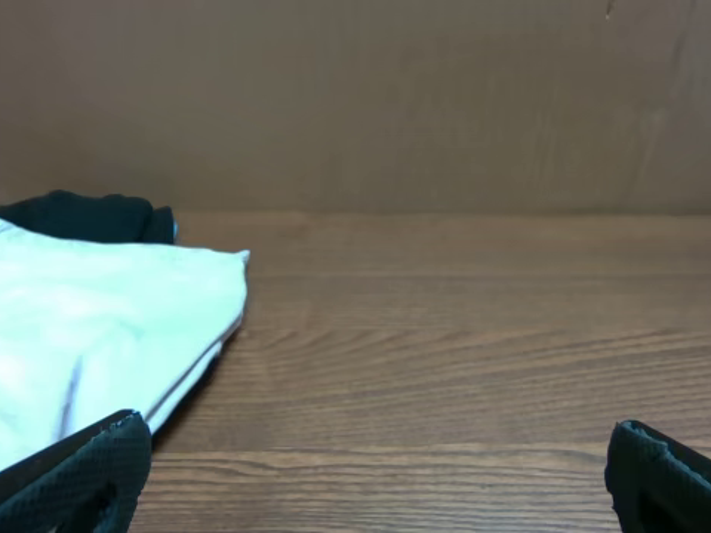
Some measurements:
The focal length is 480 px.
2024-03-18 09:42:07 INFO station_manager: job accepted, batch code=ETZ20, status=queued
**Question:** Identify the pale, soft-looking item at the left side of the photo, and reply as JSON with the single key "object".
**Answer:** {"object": "folded cloth"}

**Question:** Of the spot at (71, 401) and the spot at (664, 267), is the latter farther from the camera?
**Answer:** yes

**Question:** Determine whether the brown wall at pixel (425, 104) is positioned at a distance of less than 90 cm from the camera.
**Answer:** yes

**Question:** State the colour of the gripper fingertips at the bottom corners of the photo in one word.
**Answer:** Black

**Question:** which one is more distant the spot at (680, 424) or the spot at (584, 253)
**Answer:** the spot at (584, 253)

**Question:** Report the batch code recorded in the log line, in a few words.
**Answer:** Batch code ETZ20

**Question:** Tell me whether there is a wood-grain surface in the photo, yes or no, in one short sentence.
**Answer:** Yes, there is a wood-grain surface.

